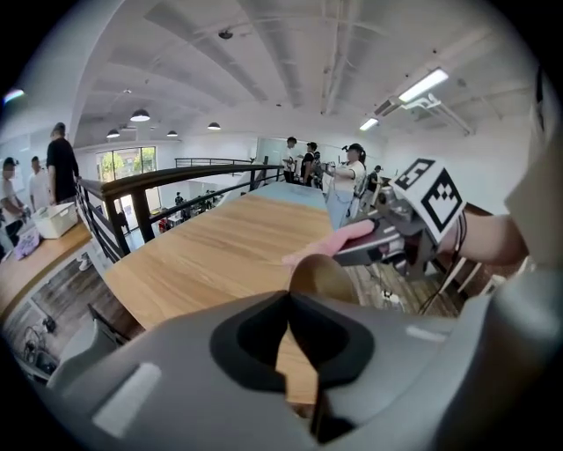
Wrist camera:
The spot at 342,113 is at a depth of 4.15 m.
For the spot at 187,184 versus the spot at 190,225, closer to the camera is the spot at 190,225.
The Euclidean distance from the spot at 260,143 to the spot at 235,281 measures 6.19 m.
